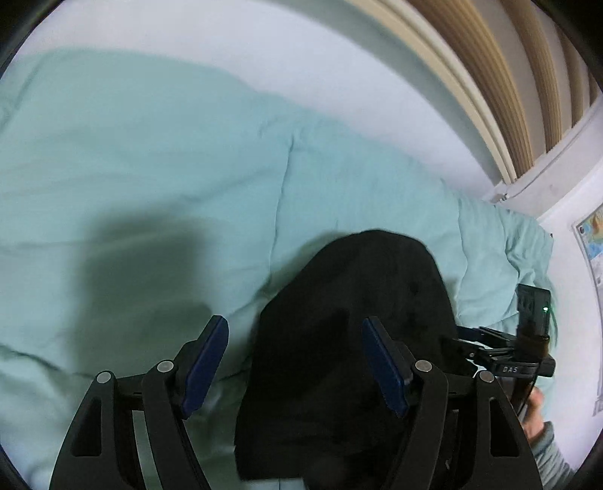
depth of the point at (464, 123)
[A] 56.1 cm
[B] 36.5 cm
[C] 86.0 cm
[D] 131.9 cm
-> B
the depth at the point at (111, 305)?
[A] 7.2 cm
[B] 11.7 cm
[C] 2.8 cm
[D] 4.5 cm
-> B
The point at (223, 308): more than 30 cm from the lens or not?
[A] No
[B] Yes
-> A
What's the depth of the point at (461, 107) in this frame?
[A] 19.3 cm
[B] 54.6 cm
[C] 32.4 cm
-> C
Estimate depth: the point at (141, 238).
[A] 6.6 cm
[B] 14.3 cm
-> B
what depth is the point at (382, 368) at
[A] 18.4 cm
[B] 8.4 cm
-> B
